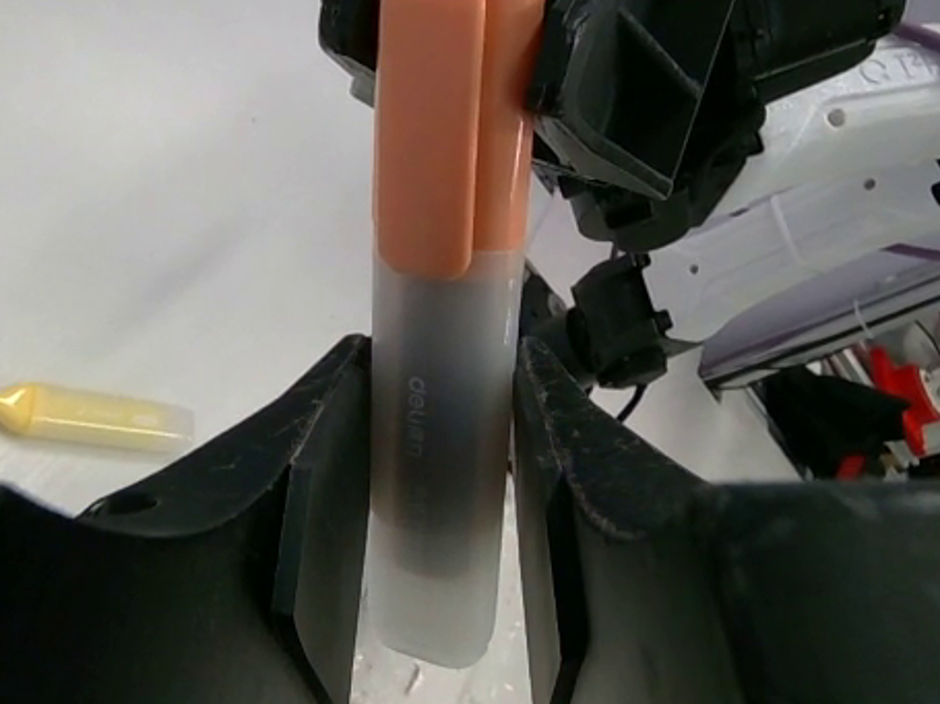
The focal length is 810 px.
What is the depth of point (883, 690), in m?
0.03
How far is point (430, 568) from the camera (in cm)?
13.9
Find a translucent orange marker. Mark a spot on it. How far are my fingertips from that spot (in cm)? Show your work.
Where the fingertips would meet: pixel (442, 349), depth ≈ 14.9 cm
Translucent orange marker: pixel (461, 3), depth ≈ 10.9 cm
Forward = object depth - fingertip depth = 10.9 - 14.9 = -4.0 cm
Right of the fingertips ≈ 0.4 cm
Down from the fingertips ≈ -5.1 cm
Total distance = √(forward² + right² + down²) = √((-4.0)² + 0.4² + (-5.1)²) = 6.5 cm
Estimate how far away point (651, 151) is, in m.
0.17
